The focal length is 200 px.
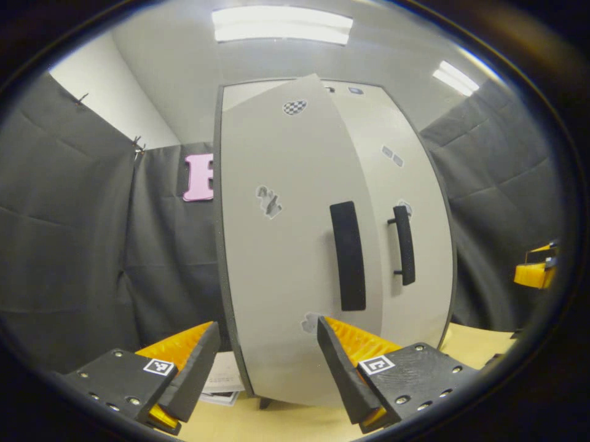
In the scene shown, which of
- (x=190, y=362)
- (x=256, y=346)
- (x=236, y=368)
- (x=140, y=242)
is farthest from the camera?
(x=140, y=242)

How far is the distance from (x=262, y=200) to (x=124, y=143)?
119.7 cm

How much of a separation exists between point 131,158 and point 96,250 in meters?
0.71

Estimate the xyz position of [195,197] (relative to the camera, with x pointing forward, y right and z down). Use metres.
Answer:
(0.997, -0.553, -0.152)

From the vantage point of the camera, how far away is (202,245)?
0.92 metres

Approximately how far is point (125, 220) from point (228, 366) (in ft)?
3.19

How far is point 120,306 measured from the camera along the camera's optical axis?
1.877 feet

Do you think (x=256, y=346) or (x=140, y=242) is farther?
(x=140, y=242)

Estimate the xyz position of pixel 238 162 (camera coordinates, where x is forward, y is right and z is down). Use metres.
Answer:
(0.381, -0.114, -0.141)

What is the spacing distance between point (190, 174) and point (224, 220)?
2.816ft

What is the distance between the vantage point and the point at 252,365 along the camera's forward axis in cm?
32.1

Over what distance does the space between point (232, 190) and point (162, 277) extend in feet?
2.54

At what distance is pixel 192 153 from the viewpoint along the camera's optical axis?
1.08m

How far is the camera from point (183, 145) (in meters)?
1.07

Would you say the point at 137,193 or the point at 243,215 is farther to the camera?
the point at 137,193

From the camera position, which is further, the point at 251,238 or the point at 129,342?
the point at 129,342

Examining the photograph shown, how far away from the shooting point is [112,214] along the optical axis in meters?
0.68

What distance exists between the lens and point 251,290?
34.3 centimetres

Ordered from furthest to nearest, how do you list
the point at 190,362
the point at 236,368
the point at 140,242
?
the point at 140,242 > the point at 236,368 > the point at 190,362

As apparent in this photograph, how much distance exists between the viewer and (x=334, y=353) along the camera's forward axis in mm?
90

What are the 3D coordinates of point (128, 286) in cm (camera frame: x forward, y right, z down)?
(68.5, -83.3, 38.9)

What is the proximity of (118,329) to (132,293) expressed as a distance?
25.1 centimetres

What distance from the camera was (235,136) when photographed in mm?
394
